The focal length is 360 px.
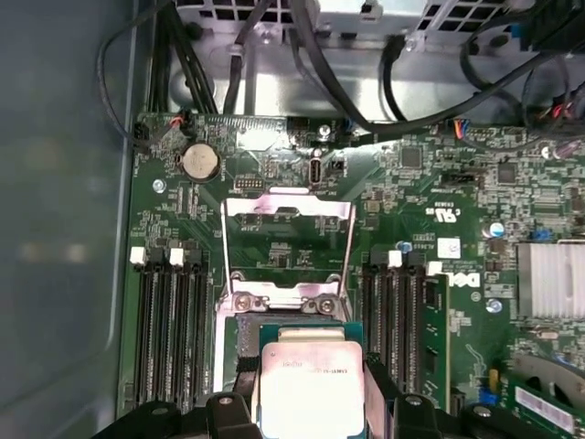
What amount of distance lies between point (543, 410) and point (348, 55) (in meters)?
0.218

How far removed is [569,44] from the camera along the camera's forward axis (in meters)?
0.167

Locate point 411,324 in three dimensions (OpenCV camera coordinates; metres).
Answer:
(0.067, 0.056, 0.201)

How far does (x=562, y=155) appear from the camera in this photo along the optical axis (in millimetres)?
215

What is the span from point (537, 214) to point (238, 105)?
0.194 meters

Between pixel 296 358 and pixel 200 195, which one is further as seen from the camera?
pixel 200 195

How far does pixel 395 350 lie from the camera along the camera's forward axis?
20.1 centimetres

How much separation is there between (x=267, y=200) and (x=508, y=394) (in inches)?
6.17

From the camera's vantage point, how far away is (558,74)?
0.737ft

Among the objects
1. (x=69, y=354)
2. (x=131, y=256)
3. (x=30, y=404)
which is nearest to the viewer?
(x=30, y=404)

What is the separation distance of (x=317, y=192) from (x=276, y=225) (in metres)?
0.031

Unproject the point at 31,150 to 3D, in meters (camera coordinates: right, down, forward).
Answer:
(-0.092, -0.026, 0.127)

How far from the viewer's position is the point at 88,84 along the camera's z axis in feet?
0.535

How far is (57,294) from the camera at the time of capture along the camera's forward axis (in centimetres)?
14.6

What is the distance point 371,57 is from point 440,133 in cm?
6.8

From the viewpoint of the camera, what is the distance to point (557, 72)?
22.5 cm

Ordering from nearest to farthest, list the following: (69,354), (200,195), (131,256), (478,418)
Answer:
(478,418) < (69,354) < (131,256) < (200,195)

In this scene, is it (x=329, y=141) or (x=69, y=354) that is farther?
(x=329, y=141)

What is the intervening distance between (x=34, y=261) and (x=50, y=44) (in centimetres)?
8.2

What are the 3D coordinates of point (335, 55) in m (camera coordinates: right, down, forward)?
(0.029, -0.109, 0.234)

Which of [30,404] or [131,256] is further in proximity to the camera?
[131,256]

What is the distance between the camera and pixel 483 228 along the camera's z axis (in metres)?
0.212

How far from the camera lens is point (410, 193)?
21.3cm
